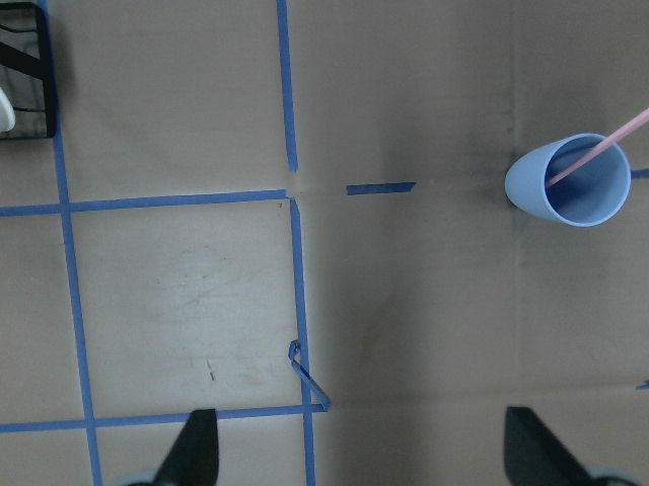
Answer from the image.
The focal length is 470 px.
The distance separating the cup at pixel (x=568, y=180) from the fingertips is 16.2 in.
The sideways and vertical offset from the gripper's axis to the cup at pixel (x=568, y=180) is 9.2 in to the right and 3.5 in up.
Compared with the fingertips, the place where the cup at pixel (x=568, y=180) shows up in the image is higher.
